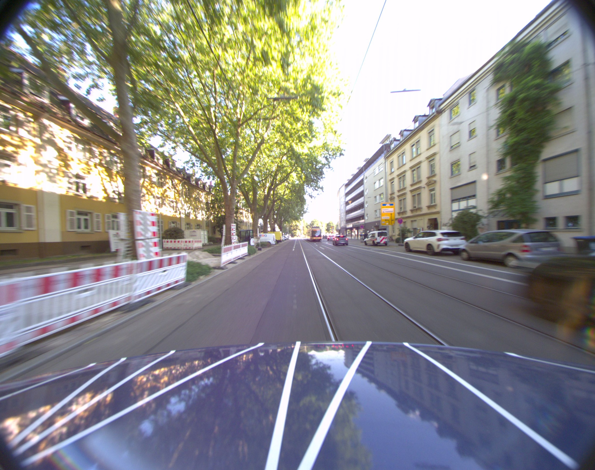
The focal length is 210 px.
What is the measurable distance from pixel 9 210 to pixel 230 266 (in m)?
17.7

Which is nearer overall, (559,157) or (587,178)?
(587,178)

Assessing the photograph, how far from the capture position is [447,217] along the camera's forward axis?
21573mm

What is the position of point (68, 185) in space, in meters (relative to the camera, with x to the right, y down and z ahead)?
(-17.17, -3.87, 15.55)

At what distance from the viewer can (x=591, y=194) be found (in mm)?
10971

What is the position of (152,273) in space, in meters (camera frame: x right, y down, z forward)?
(-3.73, 0.93, 5.36)

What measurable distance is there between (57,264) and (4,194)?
5.38 m

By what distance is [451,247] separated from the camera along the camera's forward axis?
12661mm

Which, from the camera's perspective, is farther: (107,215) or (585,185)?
(107,215)

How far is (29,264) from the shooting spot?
1146 centimetres

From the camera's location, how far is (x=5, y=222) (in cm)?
1234

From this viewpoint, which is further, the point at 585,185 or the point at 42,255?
the point at 42,255

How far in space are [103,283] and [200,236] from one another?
27633 millimetres

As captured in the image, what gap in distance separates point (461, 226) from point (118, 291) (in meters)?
20.8

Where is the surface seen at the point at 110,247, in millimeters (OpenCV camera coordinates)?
(-17048, 939, 18948)

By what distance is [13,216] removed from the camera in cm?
1505

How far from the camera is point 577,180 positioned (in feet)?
38.0

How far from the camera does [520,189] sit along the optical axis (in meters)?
13.7

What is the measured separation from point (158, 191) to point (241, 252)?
18.6 meters

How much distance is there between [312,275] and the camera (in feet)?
28.1

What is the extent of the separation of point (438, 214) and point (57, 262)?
31.6 metres

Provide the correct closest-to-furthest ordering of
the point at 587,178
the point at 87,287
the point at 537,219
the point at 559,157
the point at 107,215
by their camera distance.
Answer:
1. the point at 87,287
2. the point at 587,178
3. the point at 559,157
4. the point at 537,219
5. the point at 107,215

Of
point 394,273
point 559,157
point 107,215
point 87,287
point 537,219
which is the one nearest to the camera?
point 87,287
